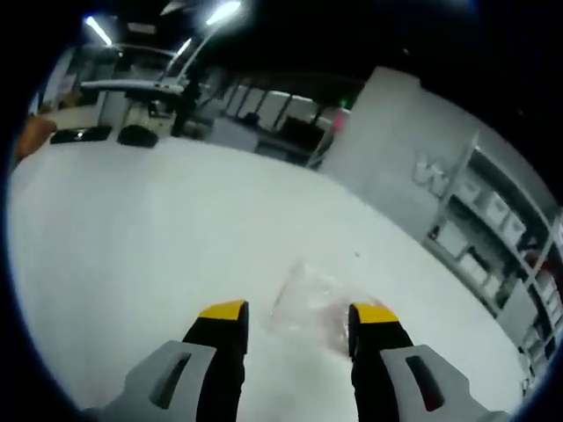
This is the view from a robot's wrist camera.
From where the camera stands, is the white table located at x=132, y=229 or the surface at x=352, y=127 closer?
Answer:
the white table located at x=132, y=229
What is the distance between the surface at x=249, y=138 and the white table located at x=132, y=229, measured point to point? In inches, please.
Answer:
81.8 inches
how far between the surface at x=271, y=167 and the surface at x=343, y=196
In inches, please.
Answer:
11.9 inches
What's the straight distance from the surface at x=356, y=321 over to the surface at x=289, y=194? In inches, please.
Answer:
13.5 inches
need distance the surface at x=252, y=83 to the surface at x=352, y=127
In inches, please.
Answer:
117.2 inches
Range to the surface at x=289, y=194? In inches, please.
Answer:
16.0 inches
